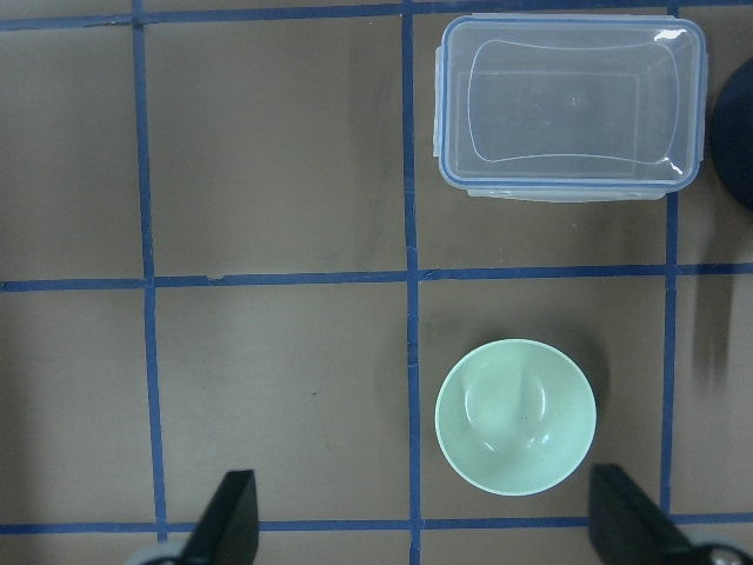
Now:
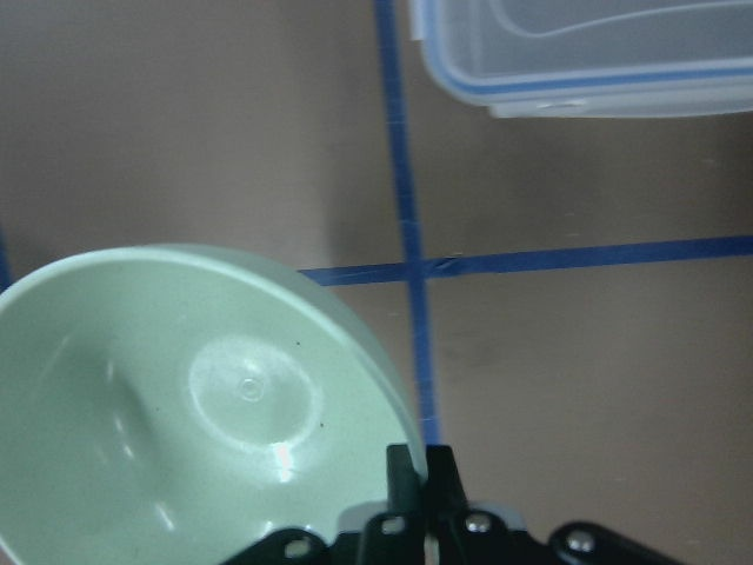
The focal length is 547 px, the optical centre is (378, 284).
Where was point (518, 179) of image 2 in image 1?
[473, 228]
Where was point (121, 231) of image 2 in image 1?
[234, 240]
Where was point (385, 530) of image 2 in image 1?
on the gripper
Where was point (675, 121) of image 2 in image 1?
[556, 204]
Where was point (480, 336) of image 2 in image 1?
[448, 315]
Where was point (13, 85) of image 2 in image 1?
[175, 147]
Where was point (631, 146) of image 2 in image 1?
[533, 215]
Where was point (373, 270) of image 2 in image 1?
[388, 274]
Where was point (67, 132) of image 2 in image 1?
[207, 178]
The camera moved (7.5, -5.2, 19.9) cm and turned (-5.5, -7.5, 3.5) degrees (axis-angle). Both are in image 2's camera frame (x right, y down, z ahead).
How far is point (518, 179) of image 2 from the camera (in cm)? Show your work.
Same point in image 1: (473, 228)
Lens distortion: small
Without the rotation = (473, 228) rotated by (5.5, 7.5, -3.5) degrees = (546, 163)
Shift in x = 546 - 518 = 28 px
Pixels from centre = 546 - 378 = 168 px
Depth = (focal length * move right - pixels from centre * move ahead) / shift = (547 * 7.5 - 168 * 19.9) / 28 = (4102.5 - 3343.2) / 28 = 759.3 / 28 = 27.1 cm
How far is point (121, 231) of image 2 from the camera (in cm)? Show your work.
Same point in image 1: (234, 240)
Lens distortion: small
Without the rotation = (234, 240) rotated by (5.5, 7.5, -3.5) degrees = (303, 195)
Shift in x = 303 - 121 = 182 px
Pixels from centre = 303 - 378 = -75 px
Depth = (focal length * move right - pixels from centre * move ahead) / shift = (547 * 7.5 - (-75) * 19.9) / 182 = (4102.5 - (-1492.5)) / 182 = 5595 / 182 = 30.7 cm
